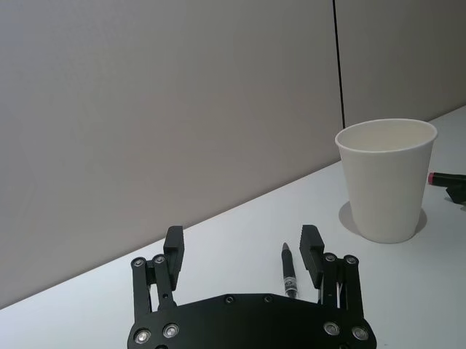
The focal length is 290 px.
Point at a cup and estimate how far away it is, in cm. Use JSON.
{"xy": [386, 153], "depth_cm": 24.8}
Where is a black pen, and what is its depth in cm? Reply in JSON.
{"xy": [287, 258], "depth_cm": 30.1}
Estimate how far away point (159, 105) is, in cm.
35.5
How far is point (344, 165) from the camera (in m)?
0.287
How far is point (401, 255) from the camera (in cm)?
28.3
